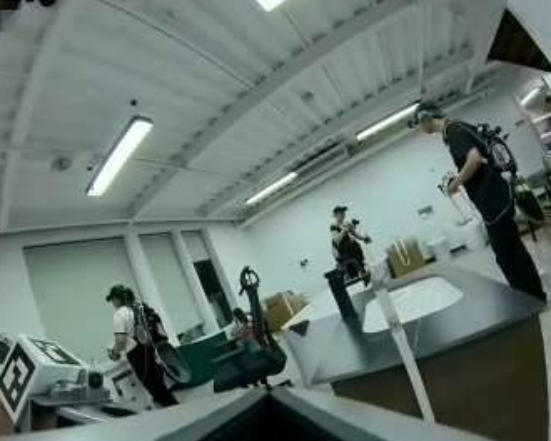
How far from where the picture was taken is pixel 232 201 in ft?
14.498

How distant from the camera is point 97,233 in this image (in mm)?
3185

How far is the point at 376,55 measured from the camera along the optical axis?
267.8 cm

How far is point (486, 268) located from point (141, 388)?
4.262m

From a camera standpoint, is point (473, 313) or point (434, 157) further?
point (434, 157)

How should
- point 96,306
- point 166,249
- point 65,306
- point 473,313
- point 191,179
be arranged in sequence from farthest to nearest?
point 166,249 → point 191,179 → point 96,306 → point 65,306 → point 473,313

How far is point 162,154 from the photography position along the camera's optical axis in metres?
2.906

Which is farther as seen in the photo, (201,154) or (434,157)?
(434,157)

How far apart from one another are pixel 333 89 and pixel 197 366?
395.5 centimetres

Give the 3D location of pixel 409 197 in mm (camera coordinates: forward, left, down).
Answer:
(4112, -2317, -438)

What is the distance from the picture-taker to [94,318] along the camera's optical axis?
2.685 meters

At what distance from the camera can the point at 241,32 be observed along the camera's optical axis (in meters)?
1.899

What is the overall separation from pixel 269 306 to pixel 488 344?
4.295 metres

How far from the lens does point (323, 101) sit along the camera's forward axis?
323.6 cm

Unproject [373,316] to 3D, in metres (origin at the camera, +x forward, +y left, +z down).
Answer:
(0.721, -0.308, 0.294)

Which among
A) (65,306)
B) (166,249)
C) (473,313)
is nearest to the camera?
(473,313)

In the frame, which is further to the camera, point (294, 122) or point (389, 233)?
point (389, 233)

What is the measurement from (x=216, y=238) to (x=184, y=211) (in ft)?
2.452

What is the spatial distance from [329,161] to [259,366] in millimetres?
3607

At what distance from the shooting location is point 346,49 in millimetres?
2448

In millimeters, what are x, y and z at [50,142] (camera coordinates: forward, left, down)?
(1846, 2017, -779)

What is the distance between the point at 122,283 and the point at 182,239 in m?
1.364

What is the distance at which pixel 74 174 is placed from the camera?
2.352 metres
